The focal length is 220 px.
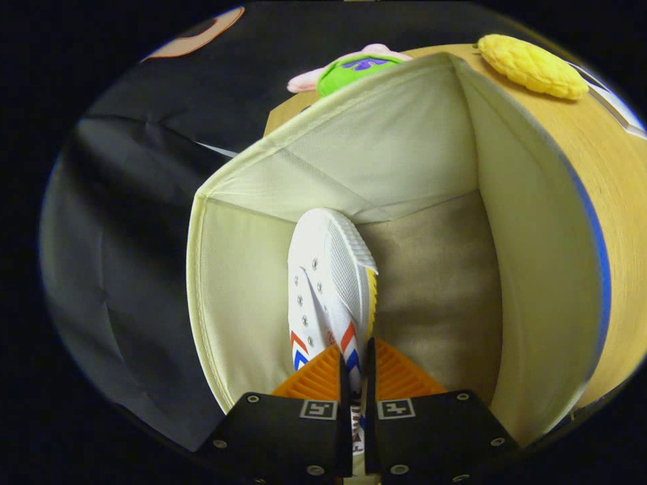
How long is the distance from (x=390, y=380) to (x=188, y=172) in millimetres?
922

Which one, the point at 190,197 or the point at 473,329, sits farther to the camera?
the point at 190,197

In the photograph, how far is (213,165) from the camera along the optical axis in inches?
30.81

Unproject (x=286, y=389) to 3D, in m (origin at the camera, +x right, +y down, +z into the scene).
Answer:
(-0.021, 0.078, 0.081)

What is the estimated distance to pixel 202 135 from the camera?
727 millimetres

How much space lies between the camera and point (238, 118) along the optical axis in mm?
707

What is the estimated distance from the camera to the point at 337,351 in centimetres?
11.5

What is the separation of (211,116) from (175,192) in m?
0.364

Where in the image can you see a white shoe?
(329, 283)

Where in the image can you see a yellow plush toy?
(532, 65)

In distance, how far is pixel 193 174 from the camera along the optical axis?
71.7 centimetres

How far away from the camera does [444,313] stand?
20.3cm

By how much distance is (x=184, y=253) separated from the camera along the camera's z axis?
0.672 meters

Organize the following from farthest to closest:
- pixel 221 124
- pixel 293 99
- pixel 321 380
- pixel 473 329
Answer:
1. pixel 221 124
2. pixel 293 99
3. pixel 473 329
4. pixel 321 380

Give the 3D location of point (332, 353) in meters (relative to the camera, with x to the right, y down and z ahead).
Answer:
(0.003, 0.074, 0.114)

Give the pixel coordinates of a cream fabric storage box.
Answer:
[514, 283]

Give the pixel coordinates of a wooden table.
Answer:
(623, 202)

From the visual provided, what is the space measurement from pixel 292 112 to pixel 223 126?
44.8 centimetres

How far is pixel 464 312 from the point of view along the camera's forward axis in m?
0.189

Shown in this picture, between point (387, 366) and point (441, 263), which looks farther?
point (441, 263)

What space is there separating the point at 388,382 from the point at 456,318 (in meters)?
0.162
